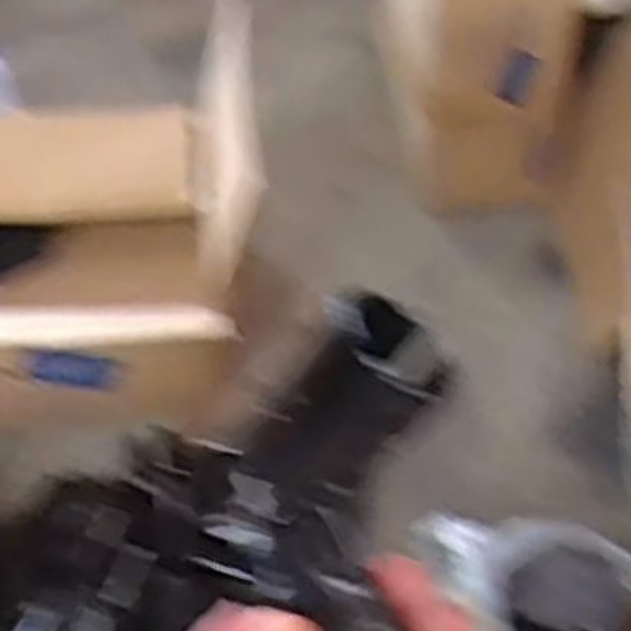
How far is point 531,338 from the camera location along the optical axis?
3.387ft

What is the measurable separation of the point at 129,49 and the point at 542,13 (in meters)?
0.598

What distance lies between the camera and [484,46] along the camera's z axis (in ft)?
3.385

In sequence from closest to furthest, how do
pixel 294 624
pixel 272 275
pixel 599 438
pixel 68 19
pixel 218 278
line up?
pixel 294 624 < pixel 218 278 < pixel 599 438 < pixel 272 275 < pixel 68 19

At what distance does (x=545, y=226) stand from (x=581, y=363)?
17.7 cm

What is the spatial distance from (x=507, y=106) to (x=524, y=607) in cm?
49.0

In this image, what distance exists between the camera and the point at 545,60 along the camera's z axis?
1.036m

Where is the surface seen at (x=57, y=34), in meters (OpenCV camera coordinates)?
(-0.341, -0.372, 1.432)

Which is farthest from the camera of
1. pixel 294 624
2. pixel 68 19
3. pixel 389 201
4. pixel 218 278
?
pixel 68 19

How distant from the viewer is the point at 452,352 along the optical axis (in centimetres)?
101.7

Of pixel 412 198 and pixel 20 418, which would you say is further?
pixel 412 198

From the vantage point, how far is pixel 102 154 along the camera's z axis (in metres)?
1.038

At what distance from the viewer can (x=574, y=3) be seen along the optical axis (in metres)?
1.024

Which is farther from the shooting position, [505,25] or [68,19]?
[68,19]

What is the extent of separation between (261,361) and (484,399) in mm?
217

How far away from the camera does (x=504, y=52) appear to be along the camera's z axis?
40.80 inches

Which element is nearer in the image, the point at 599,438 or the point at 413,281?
the point at 599,438

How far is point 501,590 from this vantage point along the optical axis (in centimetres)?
71.7

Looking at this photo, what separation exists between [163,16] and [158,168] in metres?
0.460

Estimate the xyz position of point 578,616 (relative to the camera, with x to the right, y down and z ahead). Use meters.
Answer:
(0.199, 0.228, 0.822)

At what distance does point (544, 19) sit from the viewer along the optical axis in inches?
39.77

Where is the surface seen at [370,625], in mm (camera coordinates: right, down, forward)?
(14, 76, 267)
